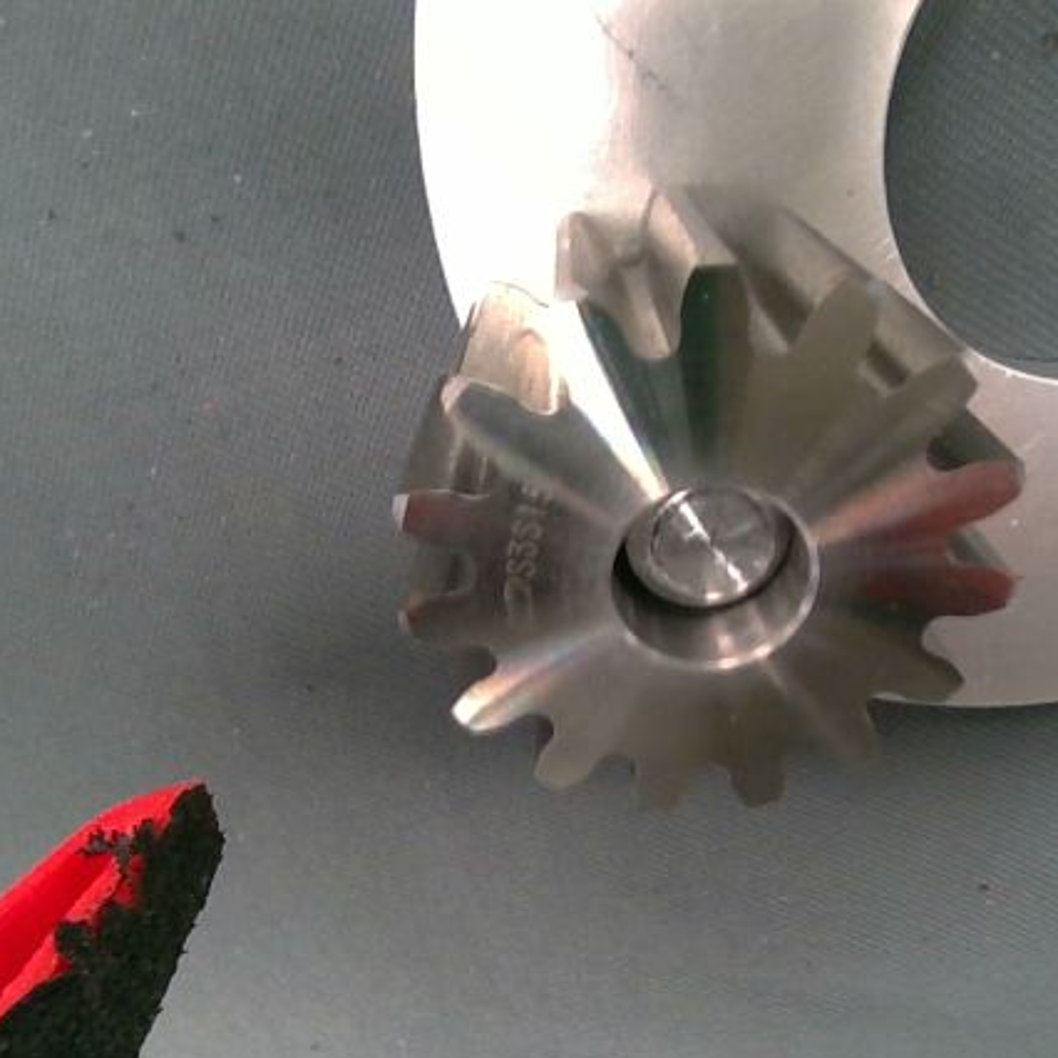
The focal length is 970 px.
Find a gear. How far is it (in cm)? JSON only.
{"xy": [696, 490], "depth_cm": 7.5}
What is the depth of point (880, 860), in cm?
15.1
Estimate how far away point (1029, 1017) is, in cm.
17.3
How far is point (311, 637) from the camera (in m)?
0.12
